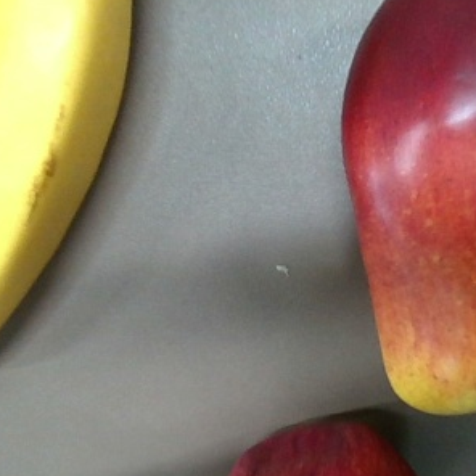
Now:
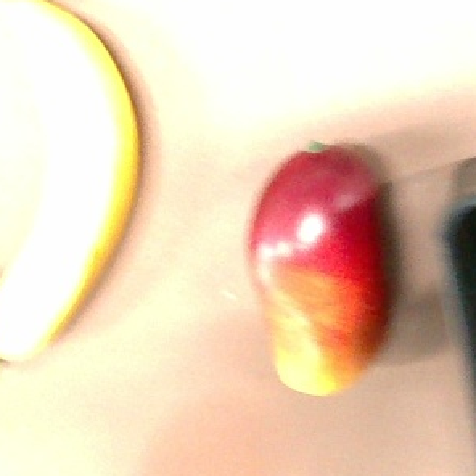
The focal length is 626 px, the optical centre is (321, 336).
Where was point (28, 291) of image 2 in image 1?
out of view
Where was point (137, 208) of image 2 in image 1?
[126, 122]
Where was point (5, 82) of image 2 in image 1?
out of view
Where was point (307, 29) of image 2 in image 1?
out of view
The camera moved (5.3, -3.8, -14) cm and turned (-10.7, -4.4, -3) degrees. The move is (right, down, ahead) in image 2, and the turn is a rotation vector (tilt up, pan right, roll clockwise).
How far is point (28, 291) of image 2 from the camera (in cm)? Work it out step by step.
In image 1: out of view, so can't triangulate
Depth ≈ 31.2 cm
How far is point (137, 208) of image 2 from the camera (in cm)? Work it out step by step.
In image 1: (126, 122)
Lens distortion: small
Corrected for the turn = (126, 122) rotated by (10.7, 4.4, 3) degrees = (178, -23)
Disparity in y = -23 − 208 = -231 px
Pixels from centre = -23 − 336 = -359 px
Depth = (focal length × move down − pixels from centre × move ahead) ÷ disparity = (626 × (-3.8) − (-359) × (-14)) ÷ (-231) = (-2378.8 − 5026) ÷ (-231) = -7404.8 ÷ (-231) = 32.1 cm
